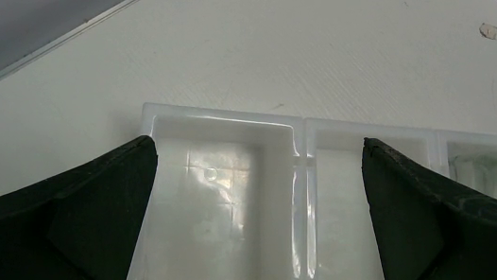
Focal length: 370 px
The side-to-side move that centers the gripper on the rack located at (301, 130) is 1.1 inches right.
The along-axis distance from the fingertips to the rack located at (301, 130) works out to 3.3 inches.
